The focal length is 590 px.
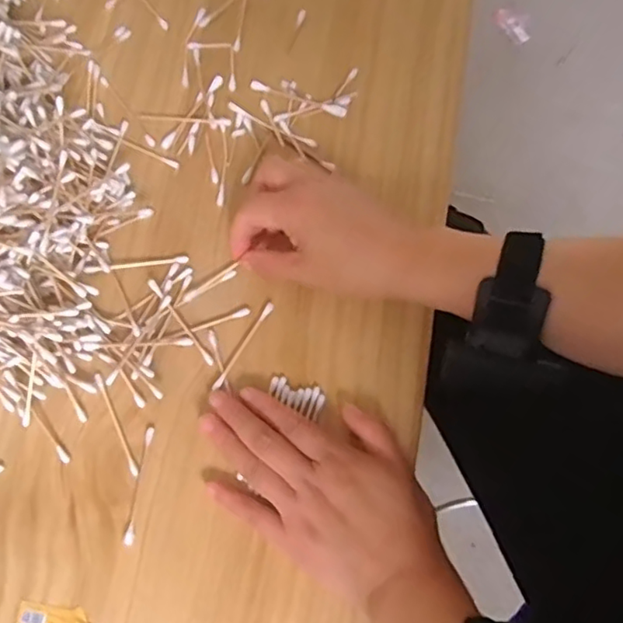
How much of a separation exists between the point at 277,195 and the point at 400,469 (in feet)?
0.61

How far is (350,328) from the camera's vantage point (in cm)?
40.1

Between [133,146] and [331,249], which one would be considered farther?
[133,146]

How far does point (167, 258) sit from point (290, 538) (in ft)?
0.68

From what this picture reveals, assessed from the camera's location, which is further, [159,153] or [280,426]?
[159,153]

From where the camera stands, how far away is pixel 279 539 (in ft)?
1.12

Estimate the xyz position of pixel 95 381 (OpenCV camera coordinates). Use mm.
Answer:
(-144, 47, 373)

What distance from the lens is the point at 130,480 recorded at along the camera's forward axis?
35.8 cm

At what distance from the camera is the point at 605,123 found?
113.9 cm

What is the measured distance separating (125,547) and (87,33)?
38.7 cm

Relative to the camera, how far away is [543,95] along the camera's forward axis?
113.0 cm

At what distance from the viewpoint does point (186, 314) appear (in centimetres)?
39.4

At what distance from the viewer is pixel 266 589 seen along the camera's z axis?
353 millimetres

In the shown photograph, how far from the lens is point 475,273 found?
0.33m

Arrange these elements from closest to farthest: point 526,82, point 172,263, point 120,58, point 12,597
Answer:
point 12,597
point 172,263
point 120,58
point 526,82

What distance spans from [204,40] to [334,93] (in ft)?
0.36

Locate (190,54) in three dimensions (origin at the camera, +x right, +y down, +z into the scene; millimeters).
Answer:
(-96, -197, 461)

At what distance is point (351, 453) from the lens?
0.35m

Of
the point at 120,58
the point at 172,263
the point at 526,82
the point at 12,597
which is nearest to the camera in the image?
the point at 12,597

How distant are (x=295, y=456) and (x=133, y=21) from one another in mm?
362

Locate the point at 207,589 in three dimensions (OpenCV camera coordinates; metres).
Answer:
(-0.065, 0.173, 0.346)

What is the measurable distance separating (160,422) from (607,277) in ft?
0.89

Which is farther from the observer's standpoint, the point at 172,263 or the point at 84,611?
the point at 172,263
